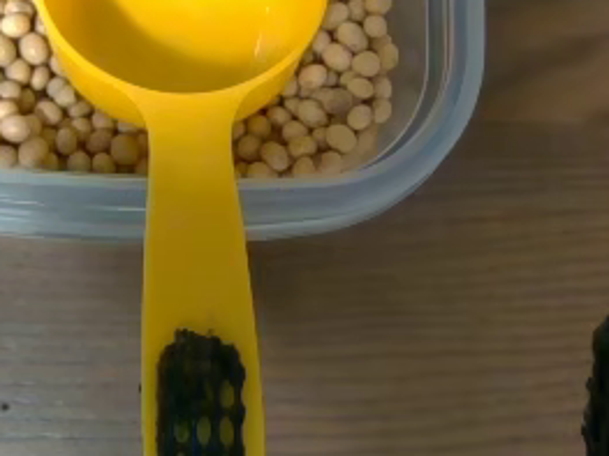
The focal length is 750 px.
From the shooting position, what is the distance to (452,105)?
0.17 meters

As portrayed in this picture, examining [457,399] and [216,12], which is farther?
[457,399]

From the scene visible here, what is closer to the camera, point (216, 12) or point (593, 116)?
point (216, 12)

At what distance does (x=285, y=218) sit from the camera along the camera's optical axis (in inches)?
6.26

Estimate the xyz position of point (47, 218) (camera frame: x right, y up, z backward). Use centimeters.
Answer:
(-5.2, 0.2, -14.7)

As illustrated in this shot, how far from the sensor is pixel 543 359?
24.6 cm

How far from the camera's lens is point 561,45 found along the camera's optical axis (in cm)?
26.0

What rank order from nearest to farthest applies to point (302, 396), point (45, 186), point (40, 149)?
point (45, 186), point (40, 149), point (302, 396)

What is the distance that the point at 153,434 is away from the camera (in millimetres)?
137

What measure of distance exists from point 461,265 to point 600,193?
2.08 inches

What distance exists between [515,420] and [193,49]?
14.7 cm

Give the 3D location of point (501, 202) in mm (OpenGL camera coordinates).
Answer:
(60, 9, -249)

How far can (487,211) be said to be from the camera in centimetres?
24.7

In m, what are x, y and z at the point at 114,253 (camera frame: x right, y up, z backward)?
(-0.057, -0.008, -0.219)

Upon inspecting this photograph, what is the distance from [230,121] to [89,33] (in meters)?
0.04

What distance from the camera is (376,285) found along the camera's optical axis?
23.7 cm

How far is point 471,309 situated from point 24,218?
14.6 centimetres

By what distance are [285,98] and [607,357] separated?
0.11 metres

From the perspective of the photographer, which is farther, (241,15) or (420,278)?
(420,278)

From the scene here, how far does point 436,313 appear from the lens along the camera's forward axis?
240 mm

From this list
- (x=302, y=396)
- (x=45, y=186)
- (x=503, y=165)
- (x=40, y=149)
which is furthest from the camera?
(x=503, y=165)

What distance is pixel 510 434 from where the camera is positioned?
0.24 metres

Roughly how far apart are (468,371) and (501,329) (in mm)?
16
